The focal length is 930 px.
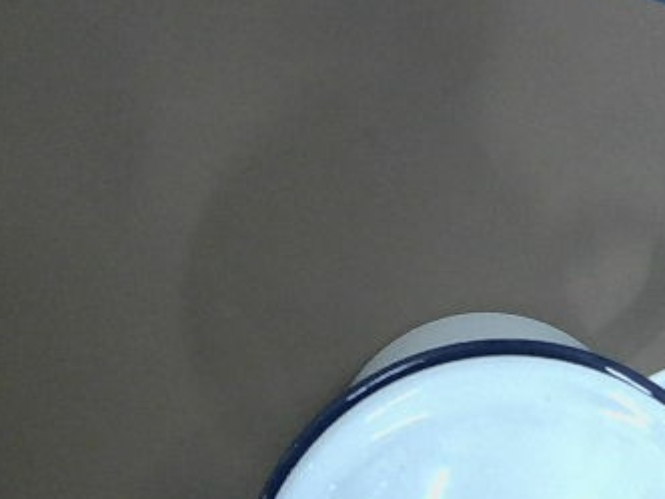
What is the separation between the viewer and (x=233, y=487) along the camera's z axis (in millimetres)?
304

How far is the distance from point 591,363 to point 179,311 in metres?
0.153

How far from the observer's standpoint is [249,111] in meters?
0.295

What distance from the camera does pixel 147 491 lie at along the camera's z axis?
0.307 m

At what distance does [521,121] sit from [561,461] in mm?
130

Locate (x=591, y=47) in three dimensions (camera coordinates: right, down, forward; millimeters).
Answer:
(81, -63, 280)

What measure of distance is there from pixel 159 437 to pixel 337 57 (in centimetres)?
13.2

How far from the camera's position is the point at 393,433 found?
0.627ft

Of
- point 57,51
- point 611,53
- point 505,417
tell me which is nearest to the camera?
point 505,417

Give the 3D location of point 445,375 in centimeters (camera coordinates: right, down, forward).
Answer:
(2.3, 2.6, 19.0)

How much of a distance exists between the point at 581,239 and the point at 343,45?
0.096 metres

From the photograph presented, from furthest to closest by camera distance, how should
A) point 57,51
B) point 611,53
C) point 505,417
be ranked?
1. point 57,51
2. point 611,53
3. point 505,417

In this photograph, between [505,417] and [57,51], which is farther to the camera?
[57,51]

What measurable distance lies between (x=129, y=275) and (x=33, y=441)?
0.061 metres

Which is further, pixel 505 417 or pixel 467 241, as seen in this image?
pixel 467 241

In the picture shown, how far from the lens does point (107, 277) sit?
0.304 m

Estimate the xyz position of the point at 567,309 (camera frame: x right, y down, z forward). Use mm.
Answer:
(73, 19, 287)

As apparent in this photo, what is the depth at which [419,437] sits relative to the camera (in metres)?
0.190

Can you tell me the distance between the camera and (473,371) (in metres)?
0.189

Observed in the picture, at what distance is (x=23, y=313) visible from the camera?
308mm

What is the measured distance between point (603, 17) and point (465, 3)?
43 millimetres

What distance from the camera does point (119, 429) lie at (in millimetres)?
307
